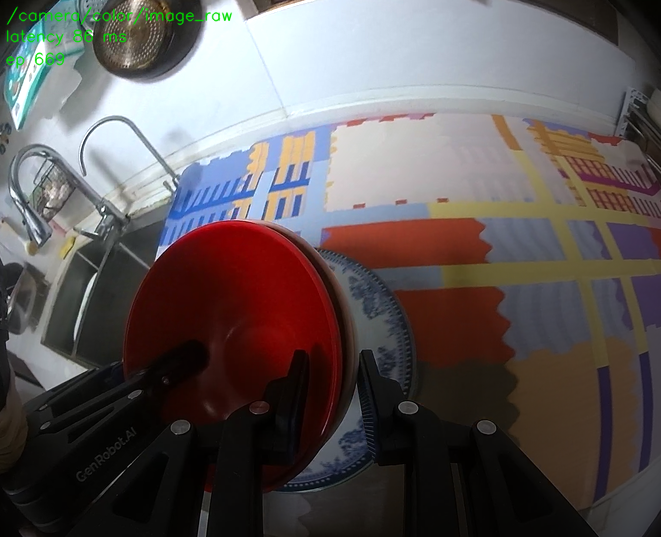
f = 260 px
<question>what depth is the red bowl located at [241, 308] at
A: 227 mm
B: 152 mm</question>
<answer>B: 152 mm</answer>
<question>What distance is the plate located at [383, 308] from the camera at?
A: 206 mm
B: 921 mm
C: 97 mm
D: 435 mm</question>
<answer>A: 206 mm</answer>
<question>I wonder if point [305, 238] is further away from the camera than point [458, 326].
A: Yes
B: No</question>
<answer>A: Yes</answer>
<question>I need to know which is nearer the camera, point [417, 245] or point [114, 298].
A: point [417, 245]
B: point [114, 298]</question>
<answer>A: point [417, 245]</answer>
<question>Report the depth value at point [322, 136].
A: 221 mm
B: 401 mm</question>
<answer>B: 401 mm</answer>
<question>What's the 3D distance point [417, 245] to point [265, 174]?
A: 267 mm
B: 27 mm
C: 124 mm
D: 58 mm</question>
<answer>A: 267 mm</answer>
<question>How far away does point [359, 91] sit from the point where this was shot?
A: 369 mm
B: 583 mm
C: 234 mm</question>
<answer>A: 369 mm</answer>
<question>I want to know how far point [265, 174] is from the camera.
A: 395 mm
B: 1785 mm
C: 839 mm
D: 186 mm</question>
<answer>A: 395 mm</answer>
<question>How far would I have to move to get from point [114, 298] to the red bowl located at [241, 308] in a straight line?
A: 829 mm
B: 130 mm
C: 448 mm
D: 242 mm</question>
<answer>C: 448 mm</answer>
